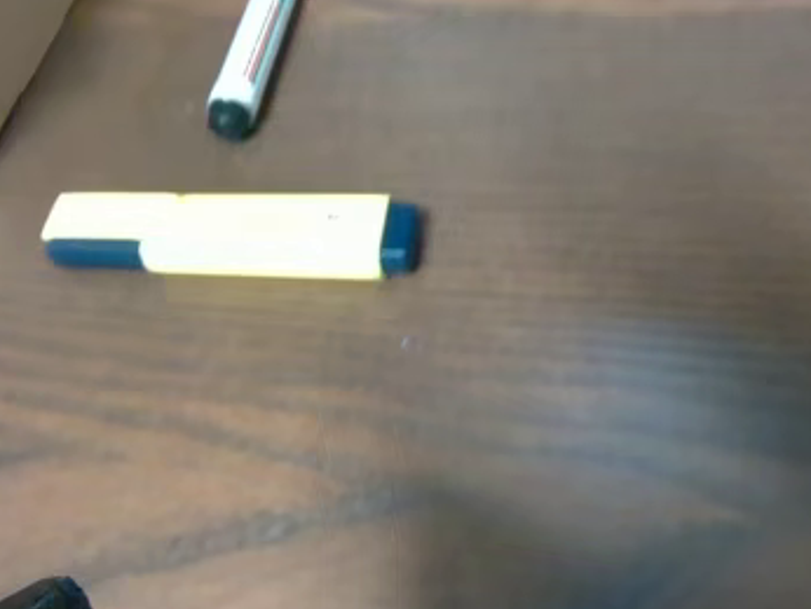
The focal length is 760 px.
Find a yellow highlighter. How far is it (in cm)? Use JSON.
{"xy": [266, 235], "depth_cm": 22.4}
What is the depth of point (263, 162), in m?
0.26
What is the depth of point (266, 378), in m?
0.22
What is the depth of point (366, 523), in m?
0.19
